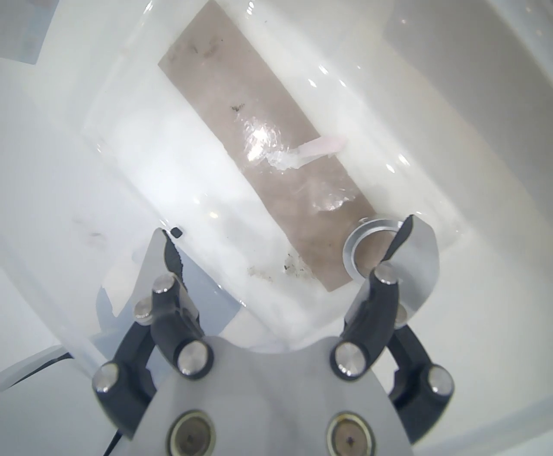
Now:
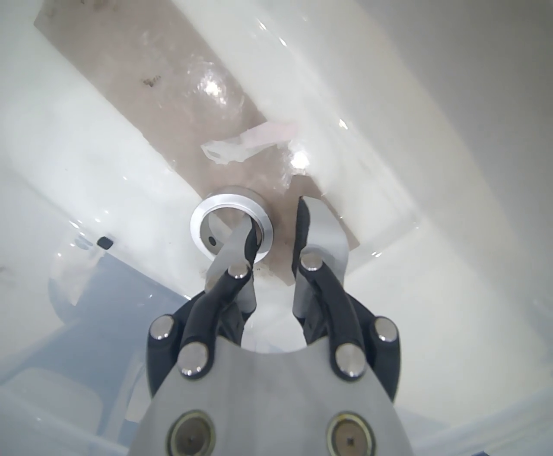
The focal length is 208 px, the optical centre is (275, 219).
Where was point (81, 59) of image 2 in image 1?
[189, 91]
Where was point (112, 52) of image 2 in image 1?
[212, 87]
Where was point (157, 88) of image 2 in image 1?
[240, 112]
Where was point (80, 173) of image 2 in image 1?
[170, 174]
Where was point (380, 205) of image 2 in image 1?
[423, 213]
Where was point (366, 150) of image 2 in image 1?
[407, 161]
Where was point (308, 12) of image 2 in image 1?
[357, 57]
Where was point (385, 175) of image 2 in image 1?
[426, 185]
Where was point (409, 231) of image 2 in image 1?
[455, 242]
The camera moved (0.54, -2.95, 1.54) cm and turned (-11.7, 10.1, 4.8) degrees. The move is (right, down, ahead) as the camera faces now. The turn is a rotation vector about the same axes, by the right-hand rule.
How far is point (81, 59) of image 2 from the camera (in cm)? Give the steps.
In image 1: (189, 91)
Lens distortion: too large to triangulate
Depth by eye ≈ 9.0 cm
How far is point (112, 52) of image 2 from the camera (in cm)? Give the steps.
In image 1: (212, 87)
Lens distortion: too large to triangulate
Depth by eye ≈ 8.9 cm
